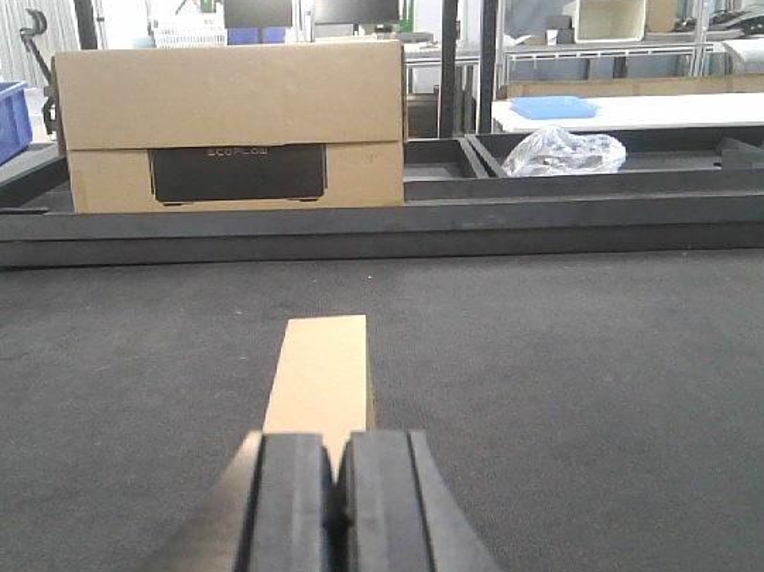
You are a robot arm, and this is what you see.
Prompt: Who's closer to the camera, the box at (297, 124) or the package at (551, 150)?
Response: Going with the box.

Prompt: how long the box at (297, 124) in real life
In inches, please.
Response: Roughly 17.7 inches.

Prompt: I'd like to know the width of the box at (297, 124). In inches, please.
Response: roughly 8.4 inches

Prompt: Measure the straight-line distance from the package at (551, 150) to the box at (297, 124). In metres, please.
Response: I'd say 0.913 metres.

